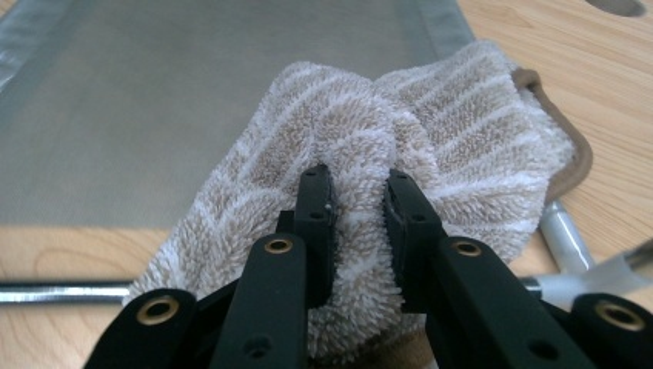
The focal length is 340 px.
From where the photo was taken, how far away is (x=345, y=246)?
0.300 feet

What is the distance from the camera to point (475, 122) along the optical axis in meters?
0.13

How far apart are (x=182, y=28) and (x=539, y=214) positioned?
0.21m

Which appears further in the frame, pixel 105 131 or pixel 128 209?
pixel 105 131

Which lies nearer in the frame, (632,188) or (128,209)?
(128,209)

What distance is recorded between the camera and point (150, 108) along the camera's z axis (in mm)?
160

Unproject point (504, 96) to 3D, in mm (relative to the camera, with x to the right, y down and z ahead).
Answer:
(66, -33, 123)

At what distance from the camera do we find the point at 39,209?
12.6 cm

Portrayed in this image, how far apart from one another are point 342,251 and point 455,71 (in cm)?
10.0

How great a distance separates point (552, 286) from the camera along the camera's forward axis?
0.11 meters

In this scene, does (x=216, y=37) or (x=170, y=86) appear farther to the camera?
(x=216, y=37)

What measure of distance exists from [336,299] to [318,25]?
0.601ft

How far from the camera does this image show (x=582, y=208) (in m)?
0.15

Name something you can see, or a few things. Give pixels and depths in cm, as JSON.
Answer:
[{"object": "towel", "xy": [462, 116], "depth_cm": 13.2}]

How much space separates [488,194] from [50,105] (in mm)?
193

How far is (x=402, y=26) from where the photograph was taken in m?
0.22

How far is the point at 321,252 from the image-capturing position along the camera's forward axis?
78 mm

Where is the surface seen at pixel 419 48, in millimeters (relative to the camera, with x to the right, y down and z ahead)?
(59, -86, 207)
